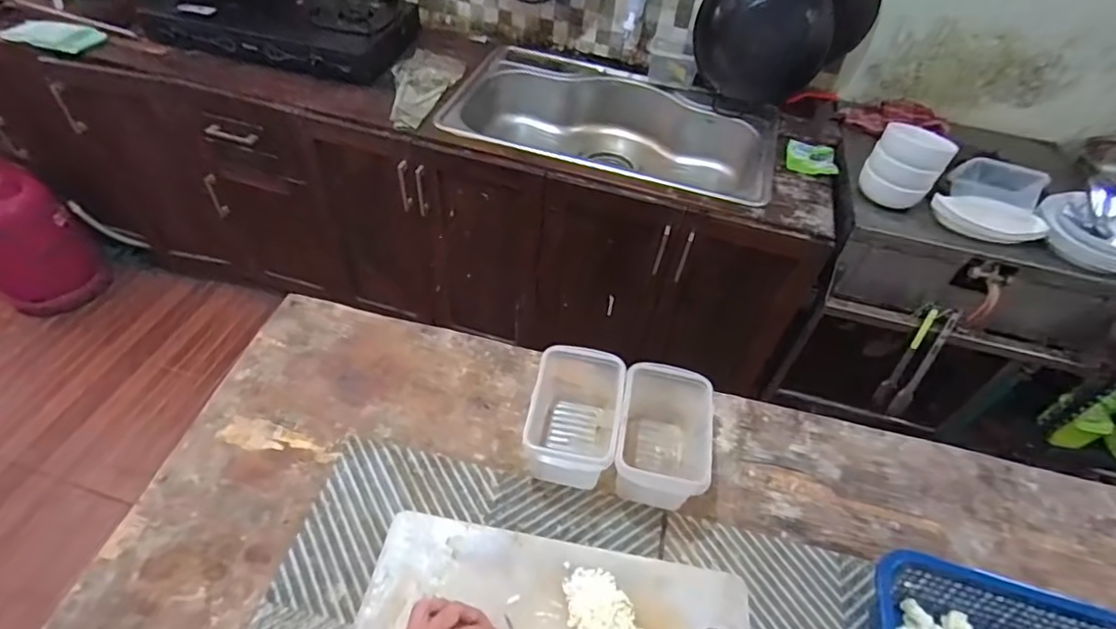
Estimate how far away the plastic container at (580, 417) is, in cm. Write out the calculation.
Edge pixels: (588, 348), (559, 484)
Actual span ≈ 17.5 cm
Apparent span = sqrt((588 - 559)^2 + (484 - 348)^2) = 139 px
Focal length ≈ 570 px
Distance = focal length * actual span / apparent span = 570 * 17.5 / 139 = 71.8 cm
